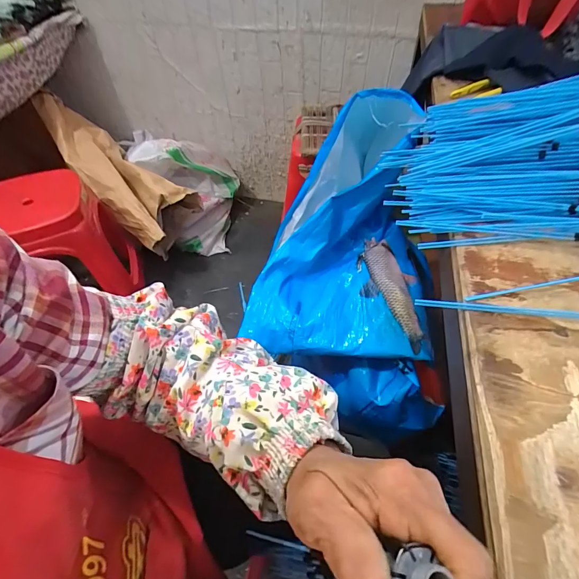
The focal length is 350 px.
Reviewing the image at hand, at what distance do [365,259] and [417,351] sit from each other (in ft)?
0.601

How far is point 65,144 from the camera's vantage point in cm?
119.1

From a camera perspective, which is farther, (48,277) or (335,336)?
(335,336)

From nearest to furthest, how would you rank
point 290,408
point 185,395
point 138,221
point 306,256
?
1. point 290,408
2. point 185,395
3. point 306,256
4. point 138,221

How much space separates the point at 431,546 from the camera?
14.5 cm

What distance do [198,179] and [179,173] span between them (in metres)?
0.078

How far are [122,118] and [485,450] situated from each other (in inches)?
66.34

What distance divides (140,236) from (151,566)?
1103mm

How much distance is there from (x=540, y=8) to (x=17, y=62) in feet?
4.460

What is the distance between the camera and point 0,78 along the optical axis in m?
1.008

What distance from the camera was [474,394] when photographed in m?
0.265

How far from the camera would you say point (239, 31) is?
1.127m

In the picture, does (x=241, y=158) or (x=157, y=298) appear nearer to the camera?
(x=157, y=298)

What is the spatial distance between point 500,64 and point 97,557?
888mm

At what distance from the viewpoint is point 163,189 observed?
45.09 inches

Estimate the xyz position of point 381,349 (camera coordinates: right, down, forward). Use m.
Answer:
(0.142, 0.093, 0.540)

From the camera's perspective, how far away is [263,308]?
1.959 ft

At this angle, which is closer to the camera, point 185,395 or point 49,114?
point 185,395

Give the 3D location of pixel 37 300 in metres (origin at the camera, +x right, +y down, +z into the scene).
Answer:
(-0.160, 0.007, 0.222)

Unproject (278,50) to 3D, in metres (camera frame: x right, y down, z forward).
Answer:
(-0.036, -0.827, 1.197)

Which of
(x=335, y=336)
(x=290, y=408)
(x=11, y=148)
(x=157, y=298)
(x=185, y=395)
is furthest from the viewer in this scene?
(x=11, y=148)

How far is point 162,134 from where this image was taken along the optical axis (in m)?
1.489

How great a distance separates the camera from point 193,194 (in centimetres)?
125.7
